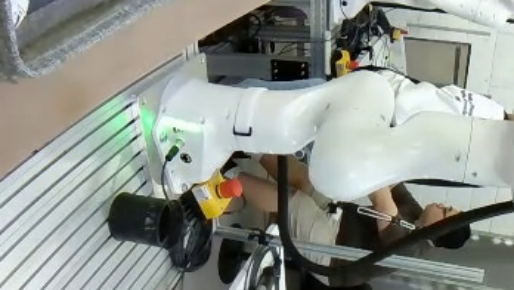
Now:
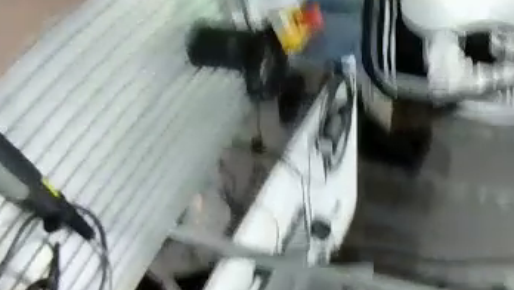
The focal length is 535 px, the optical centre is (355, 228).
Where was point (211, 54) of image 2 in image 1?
[134, 228]
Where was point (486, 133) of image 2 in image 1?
[426, 285]
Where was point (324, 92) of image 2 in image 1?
[249, 262]
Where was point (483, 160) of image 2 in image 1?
out of view
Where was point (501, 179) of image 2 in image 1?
out of view
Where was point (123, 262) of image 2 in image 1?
out of view
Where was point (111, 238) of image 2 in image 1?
out of view
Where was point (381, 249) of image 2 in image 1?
out of view
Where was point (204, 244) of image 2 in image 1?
out of view
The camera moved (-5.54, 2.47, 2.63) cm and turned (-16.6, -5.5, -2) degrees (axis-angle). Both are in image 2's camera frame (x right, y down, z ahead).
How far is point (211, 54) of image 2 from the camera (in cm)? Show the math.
In image 1: (134, 228)
Lens distortion: too large to triangulate
Estimated depth ≈ 78.5 cm
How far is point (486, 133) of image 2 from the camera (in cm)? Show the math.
In image 1: (426, 285)
Lens distortion: small
Without the rotation = (426, 285) rotated by (16.6, 5.5, 2) degrees = (481, 132)
Disparity in x = 481 - 486 = -5 px, too small to triangulate
Estimated depth ≈ 357.0 cm
